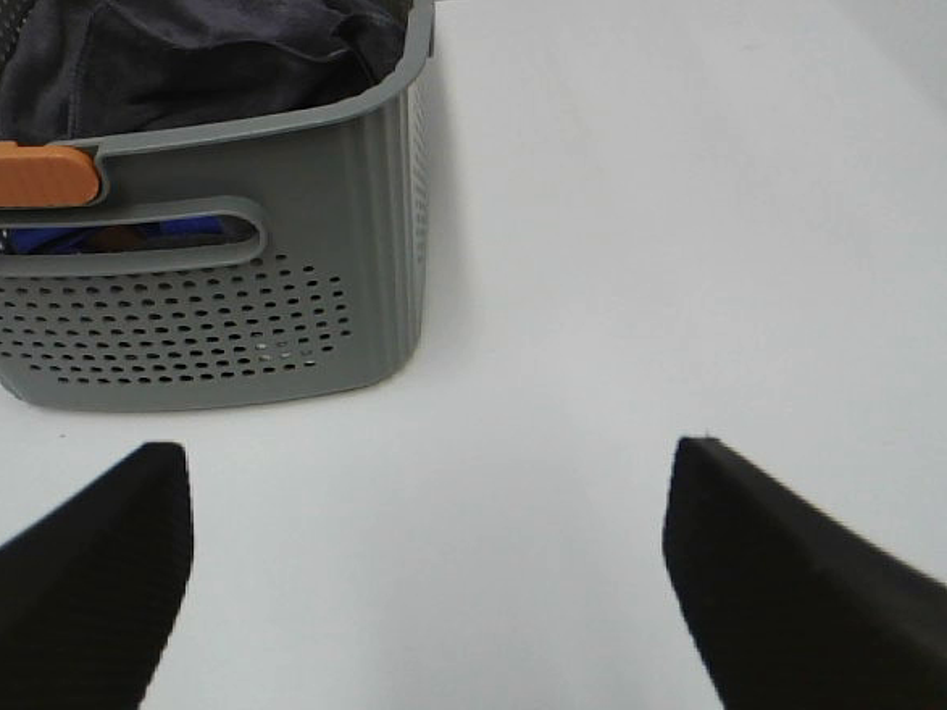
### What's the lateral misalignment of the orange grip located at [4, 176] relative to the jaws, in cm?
Left 14.4cm.

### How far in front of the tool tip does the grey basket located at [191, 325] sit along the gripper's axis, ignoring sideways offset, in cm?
23.3cm.

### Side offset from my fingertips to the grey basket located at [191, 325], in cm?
Left 10.4cm.

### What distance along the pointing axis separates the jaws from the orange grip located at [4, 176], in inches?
6.9in.

